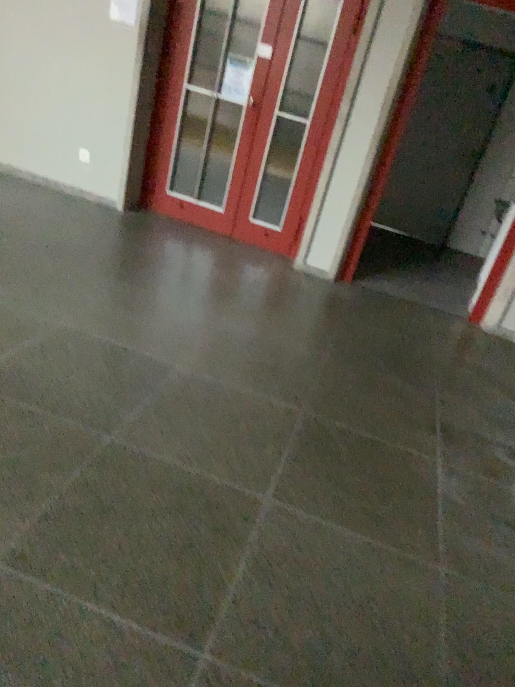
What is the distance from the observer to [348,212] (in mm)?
4367

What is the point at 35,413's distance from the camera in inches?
90.7

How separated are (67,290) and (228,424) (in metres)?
1.45

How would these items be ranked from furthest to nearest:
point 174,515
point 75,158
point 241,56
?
point 75,158, point 241,56, point 174,515

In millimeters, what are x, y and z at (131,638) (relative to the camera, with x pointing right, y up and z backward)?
(-344, -830, -1558)

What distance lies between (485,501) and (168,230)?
3.28 m

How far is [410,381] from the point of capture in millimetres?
3371

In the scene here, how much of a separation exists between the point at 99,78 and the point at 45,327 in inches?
101

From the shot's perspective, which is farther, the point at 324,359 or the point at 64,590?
the point at 324,359

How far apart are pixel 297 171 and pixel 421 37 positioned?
129 cm

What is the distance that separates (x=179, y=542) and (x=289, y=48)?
3792 millimetres

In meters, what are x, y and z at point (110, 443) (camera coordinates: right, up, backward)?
(-0.58, -0.42, -2.25)

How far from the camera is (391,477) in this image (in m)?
2.50

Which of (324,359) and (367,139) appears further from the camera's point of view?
(367,139)

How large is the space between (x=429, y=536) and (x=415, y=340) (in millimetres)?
1940

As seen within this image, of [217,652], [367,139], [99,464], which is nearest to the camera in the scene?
[217,652]

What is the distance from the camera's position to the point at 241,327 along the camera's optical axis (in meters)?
3.47

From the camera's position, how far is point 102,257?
3.90 m

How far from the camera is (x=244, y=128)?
4.59 metres

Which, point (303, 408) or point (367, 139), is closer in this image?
point (303, 408)

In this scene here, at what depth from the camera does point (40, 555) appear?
1.72 m

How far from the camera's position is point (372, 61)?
12.9 ft

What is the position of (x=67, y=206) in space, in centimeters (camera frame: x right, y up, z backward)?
(-153, 105, -459)
